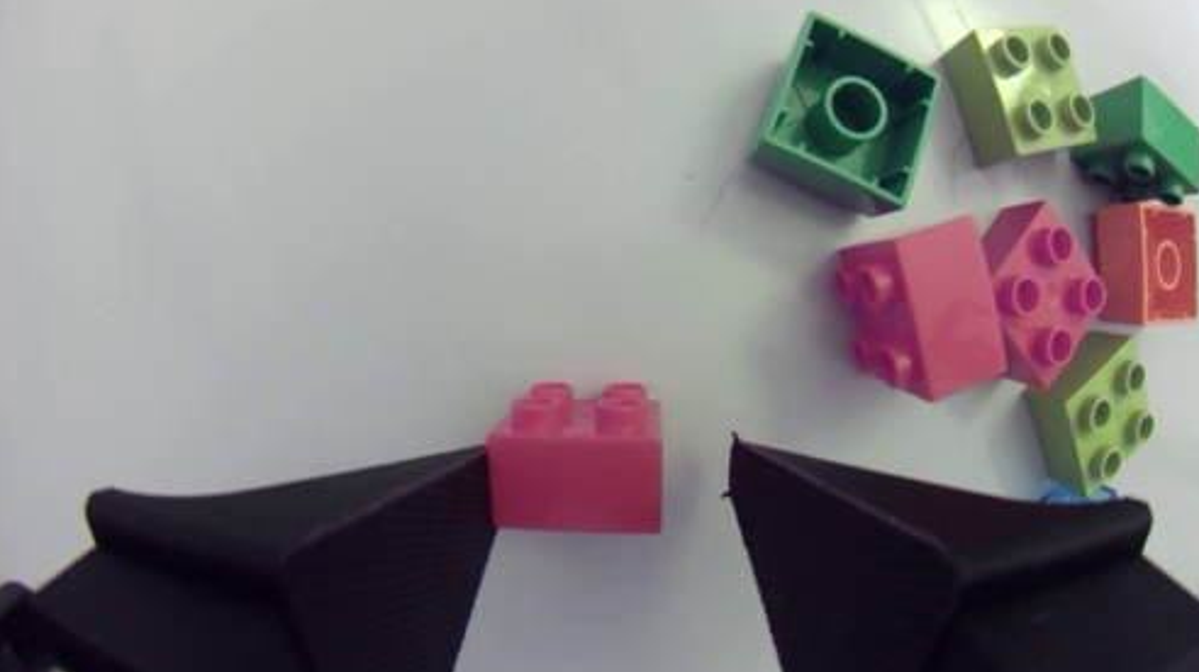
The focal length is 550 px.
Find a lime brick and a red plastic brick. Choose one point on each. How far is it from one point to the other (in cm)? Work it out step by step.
Lime brick: pixel (1083, 458), depth: about 9.7 cm
Red plastic brick: pixel (573, 449), depth: about 9.0 cm
Offset in the image plane: about 12.4 cm
Depth offset = 9.7 - 9.0 = 0.7 cm
Straight-line distance = sqrt(offset in the image plane^2 + depth offset^2) = sqrt(12.4^2 + 0.7^2) = 12.4 cm
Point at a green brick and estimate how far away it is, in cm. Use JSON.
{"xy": [844, 130], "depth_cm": 9.6}
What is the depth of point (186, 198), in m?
0.13
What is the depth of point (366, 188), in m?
0.13
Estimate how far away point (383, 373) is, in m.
0.13
